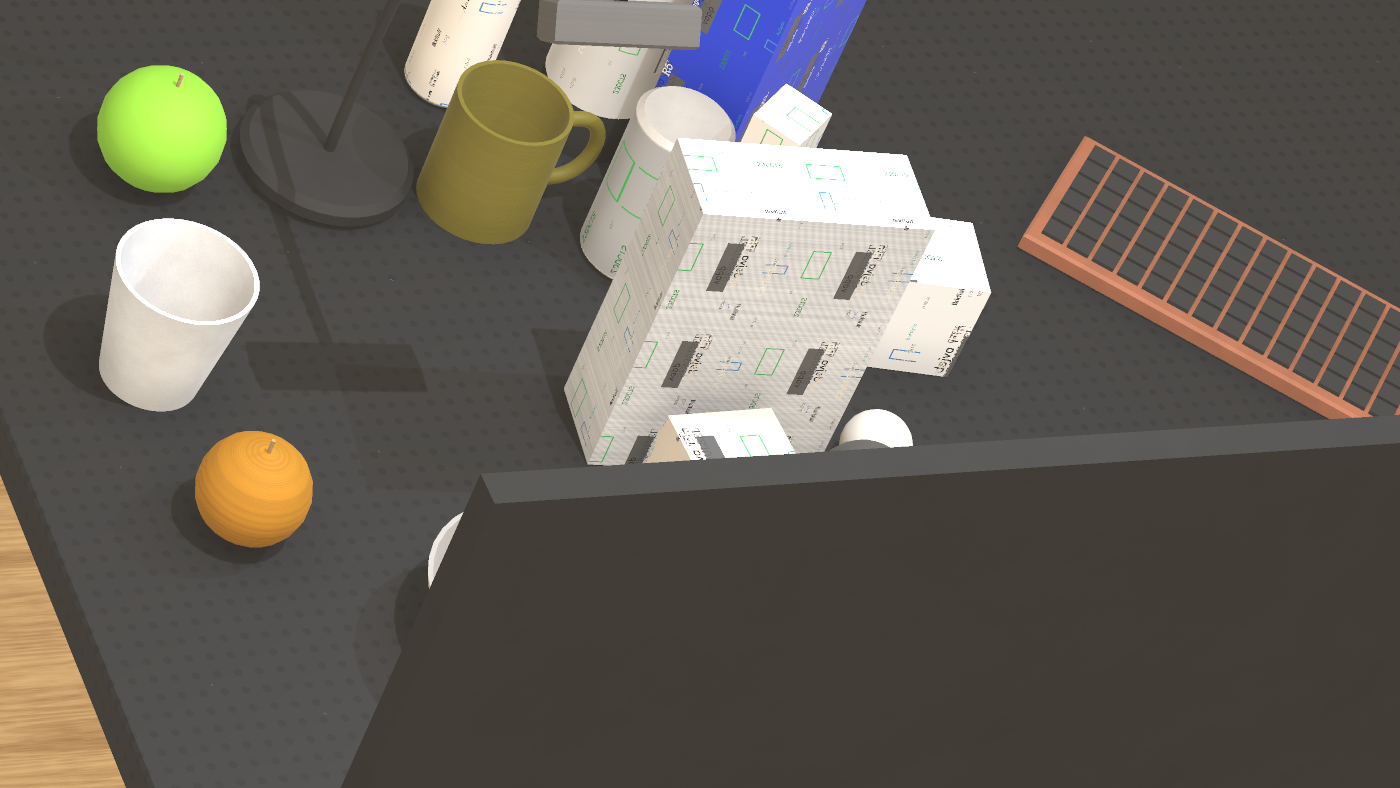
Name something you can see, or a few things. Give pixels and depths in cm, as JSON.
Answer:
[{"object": "mug", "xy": [501, 151], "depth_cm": 358.2}, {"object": "keyboard", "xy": [1220, 285], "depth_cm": 382.9}]

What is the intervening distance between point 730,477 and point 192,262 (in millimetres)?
654

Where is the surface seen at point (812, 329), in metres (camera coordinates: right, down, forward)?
(0.068, -0.039, 3.482)

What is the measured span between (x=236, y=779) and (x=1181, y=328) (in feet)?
2.771

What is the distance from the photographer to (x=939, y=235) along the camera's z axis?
3.666 metres

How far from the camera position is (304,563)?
3384 mm

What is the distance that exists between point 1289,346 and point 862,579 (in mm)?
892

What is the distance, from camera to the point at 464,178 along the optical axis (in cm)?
360.5

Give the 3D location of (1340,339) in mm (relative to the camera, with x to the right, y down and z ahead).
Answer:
(429, -37, 3837)

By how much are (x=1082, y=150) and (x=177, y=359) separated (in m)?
0.769

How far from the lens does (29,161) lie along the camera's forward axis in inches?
139.72

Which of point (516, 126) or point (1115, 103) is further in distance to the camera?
point (1115, 103)

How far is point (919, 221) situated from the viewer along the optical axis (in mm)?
3442

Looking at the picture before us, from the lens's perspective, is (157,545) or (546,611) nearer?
(546,611)

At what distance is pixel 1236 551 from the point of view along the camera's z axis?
3097 millimetres

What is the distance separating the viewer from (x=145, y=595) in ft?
10.899

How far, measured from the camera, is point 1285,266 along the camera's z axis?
3.868 m

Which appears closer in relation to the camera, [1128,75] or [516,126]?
[516,126]
